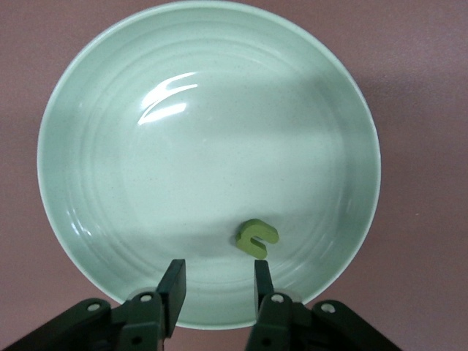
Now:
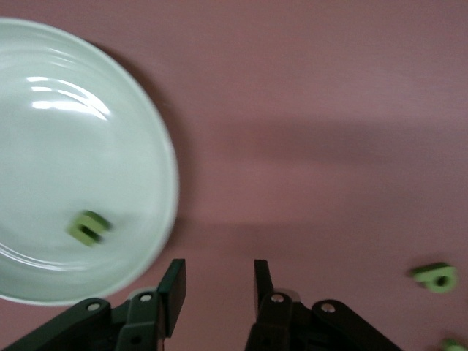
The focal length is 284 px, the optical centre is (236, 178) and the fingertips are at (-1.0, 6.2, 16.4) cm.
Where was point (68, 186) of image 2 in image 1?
[229, 194]
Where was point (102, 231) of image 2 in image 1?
[272, 240]
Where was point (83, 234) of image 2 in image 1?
[252, 246]
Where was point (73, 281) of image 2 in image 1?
[243, 299]
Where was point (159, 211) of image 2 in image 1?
[344, 213]
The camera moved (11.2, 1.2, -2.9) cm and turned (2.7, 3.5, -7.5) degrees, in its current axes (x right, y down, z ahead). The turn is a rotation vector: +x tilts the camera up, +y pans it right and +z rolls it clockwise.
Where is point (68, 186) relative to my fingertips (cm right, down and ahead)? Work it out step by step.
Same point in image 1: (229, 194)
Lens distortion: small
Without the rotation = (229, 194) rotated by (-2.7, -3.5, 7.5) degrees = (209, 205)
Parallax in x = 209 - 68 = 141 px
Pixels from centre = 209 - 236 = -27 px
Depth = (focal length * move right - pixels from centre * move ahead) / parallax = (284 * 11.2 - (-27) * (-2.9)) / 141 = (3180.8 - 78.3) / 141 = 3102.5 / 141 = 22.0 cm
Right of the camera = (x - centre x) * depth / focal length = (68 - 236) * 22.0 / 284 = -13.0 cm
Down from the camera = (y - centre y) * depth / focal length = (186 - 178) * 22.0 / 284 = 0.6 cm
Offset = (right, down, depth) - fingertips = (-13.0, 0.6, 22.0) - (-1.0, 6.2, 16.4) = (-12.0, -5.6, 5.6) cm
Between the fingers? no
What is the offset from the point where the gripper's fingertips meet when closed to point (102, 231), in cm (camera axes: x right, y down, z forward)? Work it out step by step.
Same point in image 1: (272, 240)
Lens distortion: small
Without the rotation = (272, 240) rotated by (-2.7, -3.5, 7.5) degrees = (246, 257)
Parallax in x = 246 - 102 = 144 px
Pixels from centre = 246 - 236 = 10 px
Depth = (focal length * move right - pixels from centre * move ahead) / parallax = (284 * 11.2 - 10 * (-2.9)) / 144 = (3180.8 - (-29)) / 144 = 3209.8 / 144 = 22.3 cm
Right of the camera = (x - centre x) * depth / focal length = (102 - 236) * 22.3 / 284 = -10.5 cm
Down from the camera = (y - centre y) * depth / focal length = (231 - 178) * 22.3 / 284 = 4.2 cm
Offset = (right, down, depth) - fingertips = (-10.5, 4.2, 22.3) - (-1.0, 6.2, 16.4) = (-9.5, -2.0, 5.9) cm
Between the fingers? no
